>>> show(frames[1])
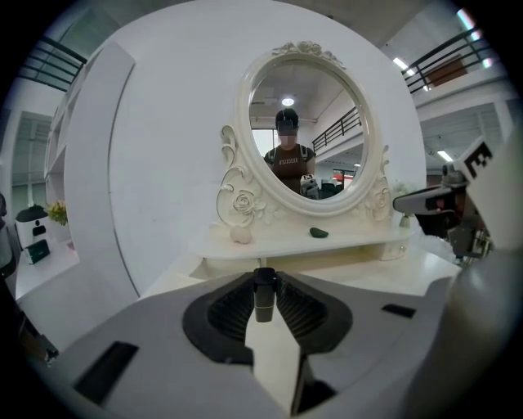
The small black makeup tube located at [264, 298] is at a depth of 96 mm.
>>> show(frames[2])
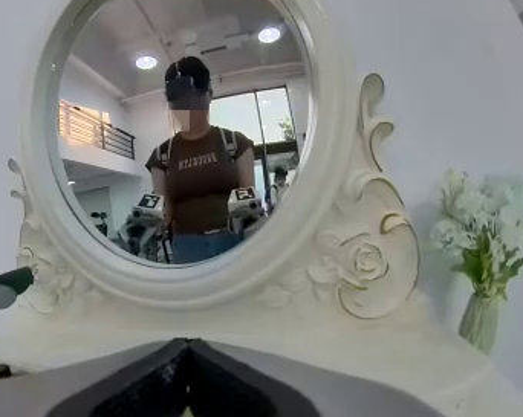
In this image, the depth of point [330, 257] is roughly 291 mm.
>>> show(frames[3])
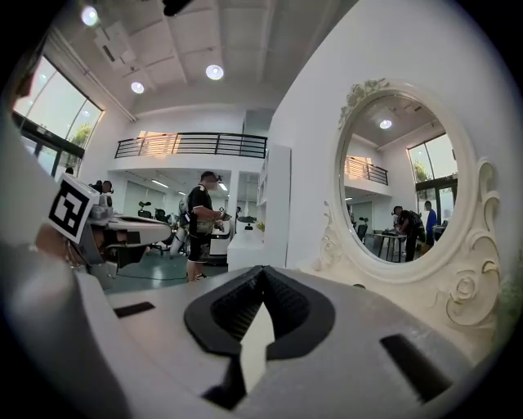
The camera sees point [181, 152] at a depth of 3385 mm.
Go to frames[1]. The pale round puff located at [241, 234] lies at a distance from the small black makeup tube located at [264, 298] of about 205 mm.
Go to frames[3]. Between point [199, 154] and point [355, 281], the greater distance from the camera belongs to point [199, 154].
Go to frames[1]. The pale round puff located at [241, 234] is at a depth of 293 mm.
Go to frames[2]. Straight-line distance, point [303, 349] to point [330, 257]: 120 mm.
